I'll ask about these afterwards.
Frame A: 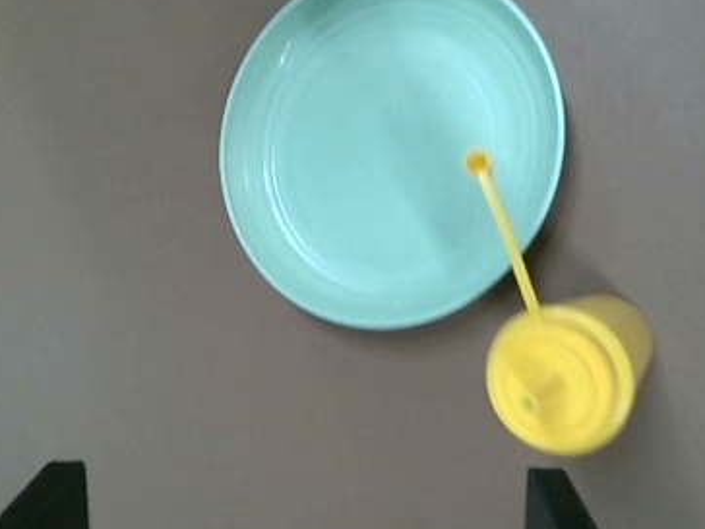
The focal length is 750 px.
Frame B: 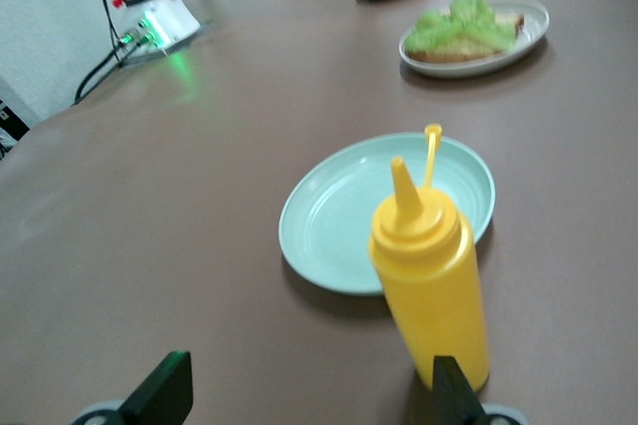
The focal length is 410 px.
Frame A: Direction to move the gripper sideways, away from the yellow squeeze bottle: left.
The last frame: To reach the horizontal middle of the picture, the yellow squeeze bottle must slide left.
